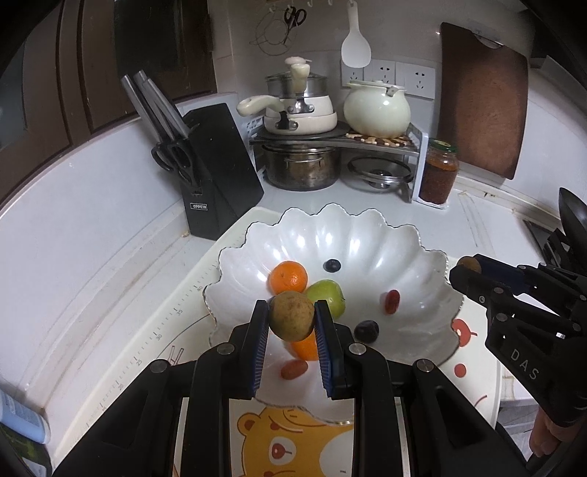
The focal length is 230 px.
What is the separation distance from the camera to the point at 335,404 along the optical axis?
0.159 metres

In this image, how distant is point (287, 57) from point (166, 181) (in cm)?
45.9

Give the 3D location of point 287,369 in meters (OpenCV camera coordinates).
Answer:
(-0.004, 0.119, 0.202)

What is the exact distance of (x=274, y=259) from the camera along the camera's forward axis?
1.026 feet

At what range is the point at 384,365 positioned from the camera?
0.065 m

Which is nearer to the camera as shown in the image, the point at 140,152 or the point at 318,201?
the point at 140,152

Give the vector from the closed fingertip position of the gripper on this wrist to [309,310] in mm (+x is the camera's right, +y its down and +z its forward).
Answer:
(9, -4, -21)

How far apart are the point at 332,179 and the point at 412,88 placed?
34.6 centimetres

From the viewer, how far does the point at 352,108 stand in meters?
0.411

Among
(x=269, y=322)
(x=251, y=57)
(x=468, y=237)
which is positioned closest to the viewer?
(x=269, y=322)

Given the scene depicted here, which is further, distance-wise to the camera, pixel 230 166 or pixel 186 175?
pixel 230 166

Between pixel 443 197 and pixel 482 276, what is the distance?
430mm

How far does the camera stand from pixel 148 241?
35.4cm

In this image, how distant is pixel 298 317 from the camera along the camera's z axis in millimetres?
107

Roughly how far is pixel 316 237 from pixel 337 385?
0.913ft

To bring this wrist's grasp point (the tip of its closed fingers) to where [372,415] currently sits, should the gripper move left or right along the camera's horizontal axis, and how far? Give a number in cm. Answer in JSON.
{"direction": "right", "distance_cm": 2.2}

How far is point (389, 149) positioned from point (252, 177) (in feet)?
0.942

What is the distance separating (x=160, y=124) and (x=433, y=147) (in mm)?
525

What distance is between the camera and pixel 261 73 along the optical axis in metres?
0.485

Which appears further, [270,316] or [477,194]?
[477,194]

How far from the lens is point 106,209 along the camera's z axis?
0.888 ft

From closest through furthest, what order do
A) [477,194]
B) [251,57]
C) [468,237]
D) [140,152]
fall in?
1. [140,152]
2. [468,237]
3. [251,57]
4. [477,194]

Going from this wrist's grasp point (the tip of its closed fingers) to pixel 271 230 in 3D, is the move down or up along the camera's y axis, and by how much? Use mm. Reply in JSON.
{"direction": "up", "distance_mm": 62}

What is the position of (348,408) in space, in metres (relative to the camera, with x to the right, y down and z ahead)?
(0.048, 0.131, 0.148)

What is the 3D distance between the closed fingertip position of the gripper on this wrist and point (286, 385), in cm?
11.1

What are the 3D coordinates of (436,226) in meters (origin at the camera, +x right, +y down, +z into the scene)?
(0.302, -0.047, 0.397)

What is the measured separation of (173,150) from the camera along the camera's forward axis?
27.4 centimetres
